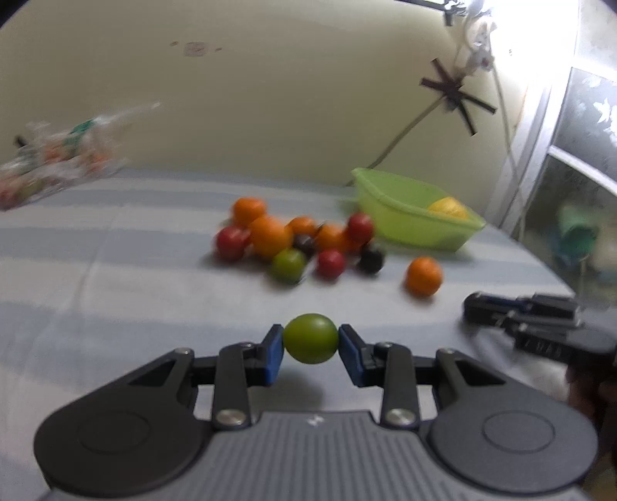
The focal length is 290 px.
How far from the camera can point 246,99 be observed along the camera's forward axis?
424 millimetres

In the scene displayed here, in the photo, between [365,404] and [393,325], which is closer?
[365,404]

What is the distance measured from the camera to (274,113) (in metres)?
0.453

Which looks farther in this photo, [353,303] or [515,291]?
[515,291]

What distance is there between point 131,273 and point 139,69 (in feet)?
1.244

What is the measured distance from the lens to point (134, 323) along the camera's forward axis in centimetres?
17.5

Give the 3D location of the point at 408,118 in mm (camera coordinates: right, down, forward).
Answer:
(189, -299, 510)

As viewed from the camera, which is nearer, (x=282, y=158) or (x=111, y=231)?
(x=111, y=231)

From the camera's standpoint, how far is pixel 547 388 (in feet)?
0.648

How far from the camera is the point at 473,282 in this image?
0.334 metres

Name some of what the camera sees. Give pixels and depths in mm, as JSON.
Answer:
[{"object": "green fruit", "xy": [311, 338], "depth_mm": 137}]

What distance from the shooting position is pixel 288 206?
1.305 ft

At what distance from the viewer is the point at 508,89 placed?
494 millimetres

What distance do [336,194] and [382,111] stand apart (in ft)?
0.645

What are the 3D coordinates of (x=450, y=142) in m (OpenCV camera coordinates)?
(0.308, -0.280, 0.563)

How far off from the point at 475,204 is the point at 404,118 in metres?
0.338

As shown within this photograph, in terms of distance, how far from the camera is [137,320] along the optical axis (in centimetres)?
17.7

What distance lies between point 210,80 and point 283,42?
0.138 meters
